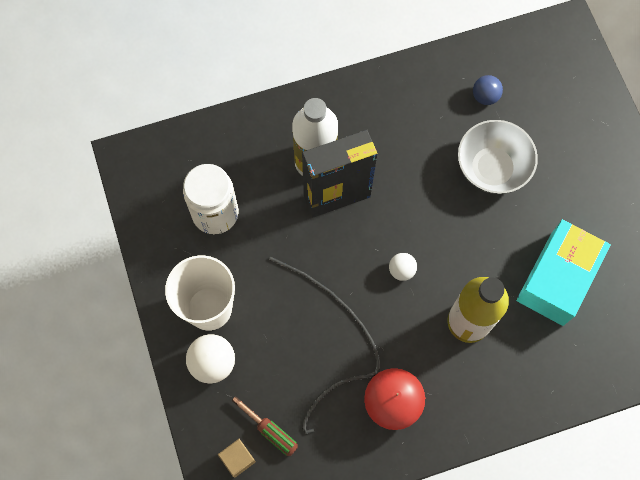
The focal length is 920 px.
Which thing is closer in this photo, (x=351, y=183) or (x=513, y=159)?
(x=351, y=183)

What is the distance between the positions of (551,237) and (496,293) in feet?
0.70

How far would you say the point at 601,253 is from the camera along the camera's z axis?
1.28m

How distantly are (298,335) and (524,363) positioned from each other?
0.32 metres

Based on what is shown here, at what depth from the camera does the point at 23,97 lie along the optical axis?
213.6cm

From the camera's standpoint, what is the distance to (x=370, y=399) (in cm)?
121.8

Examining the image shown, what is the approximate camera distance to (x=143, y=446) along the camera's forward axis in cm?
189.6

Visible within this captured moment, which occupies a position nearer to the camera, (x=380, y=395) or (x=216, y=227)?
(x=380, y=395)

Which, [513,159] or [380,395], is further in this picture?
[513,159]

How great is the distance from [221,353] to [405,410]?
25.6 centimetres

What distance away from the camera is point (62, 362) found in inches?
76.70

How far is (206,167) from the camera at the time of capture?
1.26 metres

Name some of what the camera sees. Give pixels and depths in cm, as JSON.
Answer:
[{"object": "screwdriver", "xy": [270, 430], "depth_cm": 124.3}]

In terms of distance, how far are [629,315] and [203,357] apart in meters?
0.61

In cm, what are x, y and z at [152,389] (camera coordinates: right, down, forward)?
(-35.2, 31.4, 193.1)

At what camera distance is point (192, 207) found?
125.9 centimetres

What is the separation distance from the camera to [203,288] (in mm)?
1318

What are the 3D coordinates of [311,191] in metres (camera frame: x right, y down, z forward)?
(-0.012, -0.066, 1.258)
